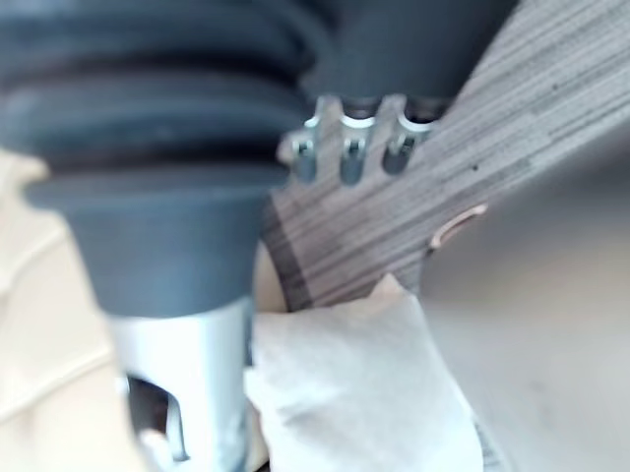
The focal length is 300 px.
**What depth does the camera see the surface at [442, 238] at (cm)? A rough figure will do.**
Its depth is about 55 centimeters.

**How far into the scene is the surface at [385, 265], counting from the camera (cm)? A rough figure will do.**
About 58 centimeters from the camera.

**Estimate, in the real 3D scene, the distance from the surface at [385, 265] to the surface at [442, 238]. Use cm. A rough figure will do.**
approx 11 centimeters

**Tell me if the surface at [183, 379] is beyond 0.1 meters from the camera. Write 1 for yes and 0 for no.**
0

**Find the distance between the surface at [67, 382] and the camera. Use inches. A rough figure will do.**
14 inches.

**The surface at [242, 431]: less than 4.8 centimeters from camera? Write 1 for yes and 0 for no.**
0

